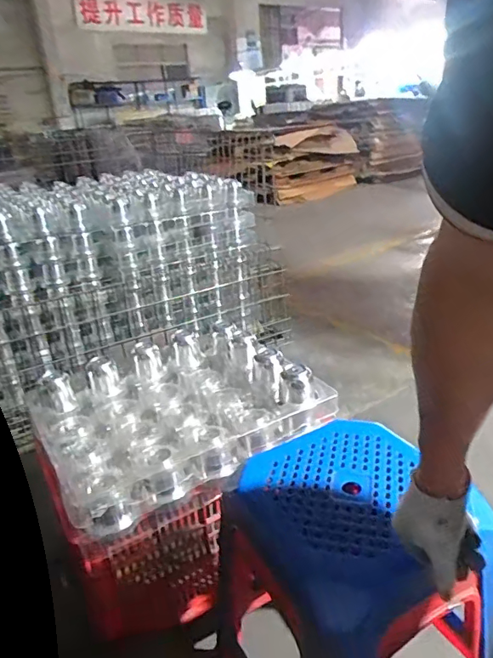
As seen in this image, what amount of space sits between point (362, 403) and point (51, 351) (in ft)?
3.314

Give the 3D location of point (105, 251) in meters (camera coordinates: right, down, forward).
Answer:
(-0.430, -0.238, 1.489)

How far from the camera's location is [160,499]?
2.728ft

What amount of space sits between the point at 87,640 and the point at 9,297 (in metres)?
0.893

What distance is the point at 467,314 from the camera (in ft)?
1.239

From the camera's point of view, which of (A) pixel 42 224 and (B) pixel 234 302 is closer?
(A) pixel 42 224

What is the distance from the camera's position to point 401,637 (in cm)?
53.3

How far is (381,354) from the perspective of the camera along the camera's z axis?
6.253ft

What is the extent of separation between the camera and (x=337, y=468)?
66.6 centimetres

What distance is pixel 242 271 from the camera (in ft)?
5.675

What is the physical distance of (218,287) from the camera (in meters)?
1.696

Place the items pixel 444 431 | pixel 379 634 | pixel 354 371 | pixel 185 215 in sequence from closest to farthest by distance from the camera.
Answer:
pixel 444 431
pixel 379 634
pixel 185 215
pixel 354 371

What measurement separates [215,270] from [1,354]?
0.714 m

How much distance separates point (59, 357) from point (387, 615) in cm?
122.9

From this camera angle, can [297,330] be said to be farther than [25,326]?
Yes

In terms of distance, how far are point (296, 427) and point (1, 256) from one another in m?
0.948

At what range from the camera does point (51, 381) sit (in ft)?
3.337

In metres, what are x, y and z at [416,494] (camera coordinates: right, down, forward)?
(0.170, 0.165, 0.485)

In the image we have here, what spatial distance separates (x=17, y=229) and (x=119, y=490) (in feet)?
2.825

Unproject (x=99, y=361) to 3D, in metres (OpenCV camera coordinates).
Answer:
(-0.324, 0.072, 1.076)

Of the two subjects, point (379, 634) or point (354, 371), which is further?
point (354, 371)

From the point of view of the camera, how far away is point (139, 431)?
950 millimetres

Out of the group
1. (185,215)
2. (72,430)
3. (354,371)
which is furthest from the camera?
(354,371)
